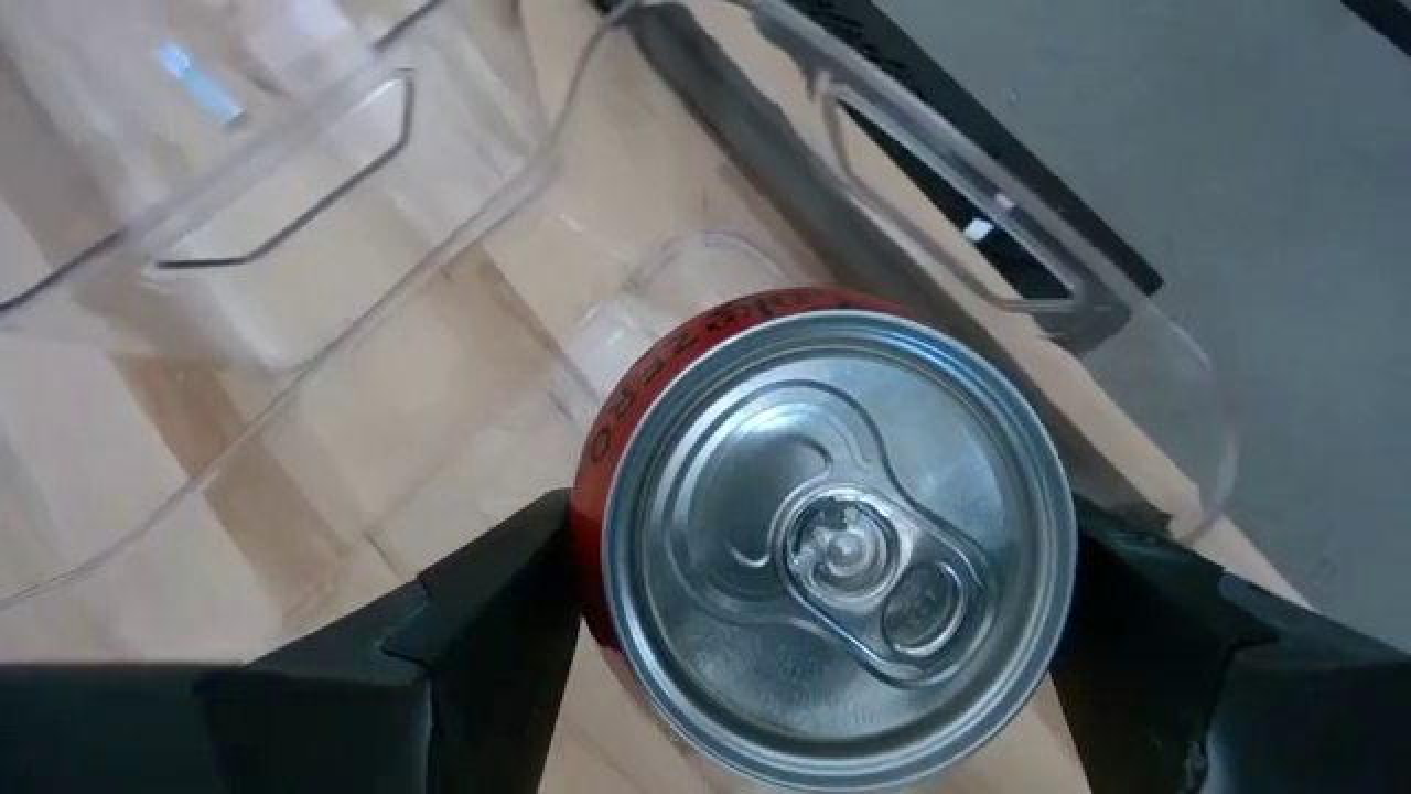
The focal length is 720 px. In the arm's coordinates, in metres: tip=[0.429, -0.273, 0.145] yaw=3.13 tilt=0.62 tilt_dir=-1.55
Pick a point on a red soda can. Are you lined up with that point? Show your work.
Red soda can: at (827, 541)
Going straight down, the gripper lands at: (789, 523)
Gap right in the picture ≈ 0.002 m
Gap up in the picture ≈ -0.005 m
Picture right, in the arm's axes = (cos(yaw), sin(yaw)) = (cos(3.13), sin(3.13)) = (-1.000, 0.012)
Picture up, in the arm's axes = (-sin(yaw), cos(yaw)) = (-0.012, -1.000)
Move = gap right × picture right + gap up × picture up = 0.002 × (-1.000, 0.012) + (-0.005) × (-0.012, -1.000) = (-0.002, 0.005) m
New position = tip + move = (0.429, -0.273) + (-0.002, 0.005) = (0.427, -0.268) m
Length of the move = √((-0.002)² + 0.005²) = 0.005 m
Lined up (within 0.02 m)? 0.005 < 0.02, so yes
